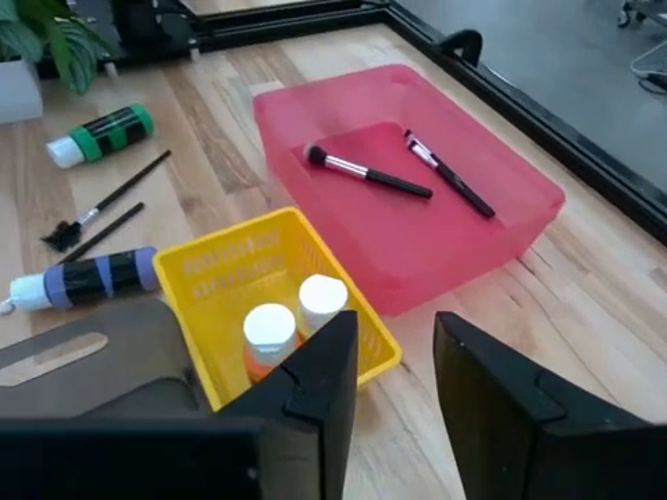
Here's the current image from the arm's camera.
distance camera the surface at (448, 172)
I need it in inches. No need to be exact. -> Roughly 19in
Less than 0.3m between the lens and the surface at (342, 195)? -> No
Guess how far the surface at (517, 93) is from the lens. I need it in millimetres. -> Roughly 570mm
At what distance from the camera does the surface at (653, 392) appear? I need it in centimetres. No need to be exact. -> Roughly 33cm
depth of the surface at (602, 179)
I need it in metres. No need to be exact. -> Roughly 0.47m
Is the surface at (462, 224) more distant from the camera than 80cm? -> No
